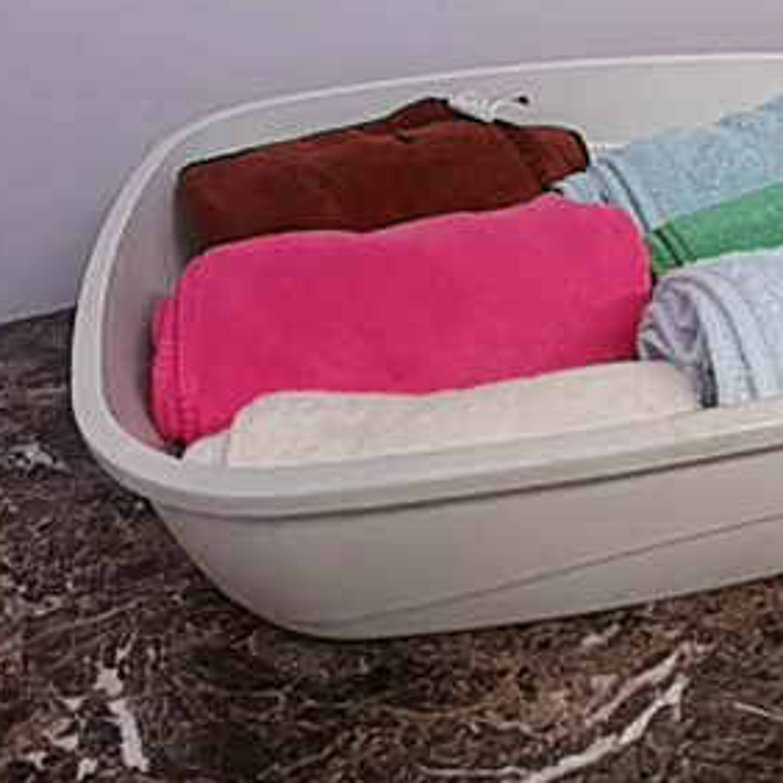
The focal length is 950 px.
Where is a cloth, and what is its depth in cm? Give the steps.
Position in the image: (426, 162)
Edges: (184, 203), (575, 134)
Apparent size = sqrt((575 - 184)^2 + (203 - 134)^2) = 397 px
Actual size ≈ 16.7 cm
Distance from the camera = focal length * actual size / apparent size = 950 * 16.7 / 397 = 40.0 cm
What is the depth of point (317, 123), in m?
0.412
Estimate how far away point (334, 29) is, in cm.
43.3
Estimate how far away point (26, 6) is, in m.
0.382
